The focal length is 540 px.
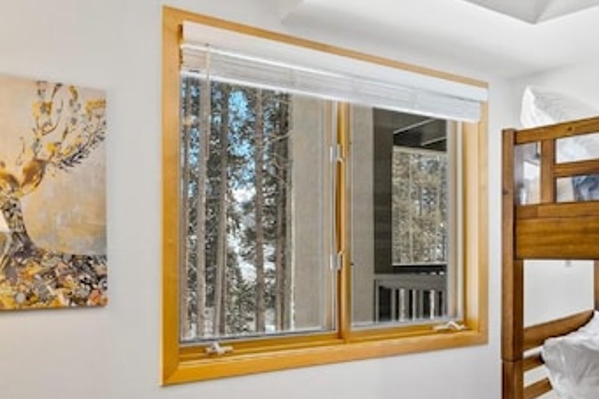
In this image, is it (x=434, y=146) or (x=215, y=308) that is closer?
(x=215, y=308)

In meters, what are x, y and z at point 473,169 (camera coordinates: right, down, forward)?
(0.91, -0.15, 2.85)

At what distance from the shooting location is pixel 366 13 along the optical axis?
7.23 ft

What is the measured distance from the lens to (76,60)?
1.83 m

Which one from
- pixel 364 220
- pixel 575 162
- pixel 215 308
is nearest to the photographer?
pixel 575 162

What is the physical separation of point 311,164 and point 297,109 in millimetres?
237

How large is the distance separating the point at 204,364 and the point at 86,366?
412 mm

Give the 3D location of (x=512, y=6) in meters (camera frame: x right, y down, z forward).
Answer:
(0.86, -0.76, 2.27)

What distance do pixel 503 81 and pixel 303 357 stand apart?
1.85m

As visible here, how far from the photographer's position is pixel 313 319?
2360 mm

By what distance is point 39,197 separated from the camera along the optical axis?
1719 millimetres

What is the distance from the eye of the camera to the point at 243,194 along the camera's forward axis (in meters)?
2.21

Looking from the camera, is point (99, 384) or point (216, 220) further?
point (216, 220)

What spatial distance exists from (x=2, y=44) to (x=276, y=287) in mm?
1276

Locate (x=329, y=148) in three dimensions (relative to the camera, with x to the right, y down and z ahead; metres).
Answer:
(0.13, -0.22, 2.44)

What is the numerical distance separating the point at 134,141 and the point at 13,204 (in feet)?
1.43

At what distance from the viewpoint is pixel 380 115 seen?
2.63m

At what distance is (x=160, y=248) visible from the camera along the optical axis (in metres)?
1.91

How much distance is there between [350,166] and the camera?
8.11 feet

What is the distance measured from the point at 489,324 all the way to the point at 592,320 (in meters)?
0.58

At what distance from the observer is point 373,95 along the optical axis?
2437 mm

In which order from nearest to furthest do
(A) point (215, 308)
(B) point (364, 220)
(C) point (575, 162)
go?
1. (C) point (575, 162)
2. (A) point (215, 308)
3. (B) point (364, 220)

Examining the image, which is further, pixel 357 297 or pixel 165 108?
pixel 357 297
